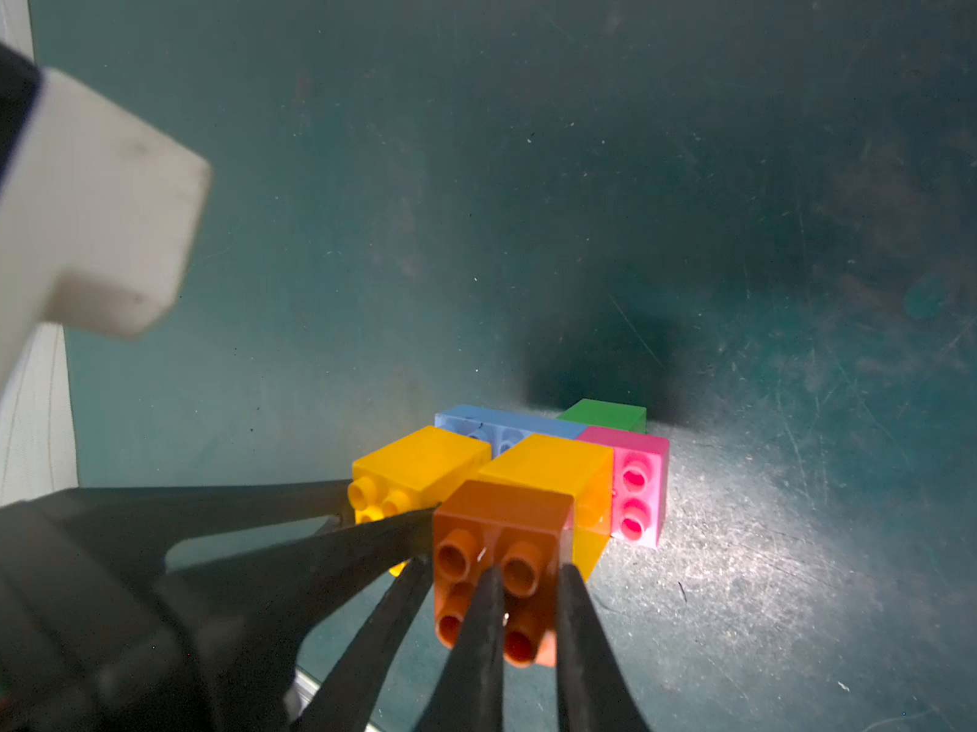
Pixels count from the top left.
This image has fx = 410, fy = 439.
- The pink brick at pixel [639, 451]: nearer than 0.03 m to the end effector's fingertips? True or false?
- False
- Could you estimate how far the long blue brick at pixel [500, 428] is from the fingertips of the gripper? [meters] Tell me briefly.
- Roughly 0.069 m.
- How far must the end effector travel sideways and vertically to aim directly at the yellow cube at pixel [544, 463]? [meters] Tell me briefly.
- Jog 0.007 m right and 0.010 m up.
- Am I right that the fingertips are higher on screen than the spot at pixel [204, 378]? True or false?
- False.
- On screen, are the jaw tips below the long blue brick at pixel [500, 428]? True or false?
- True.
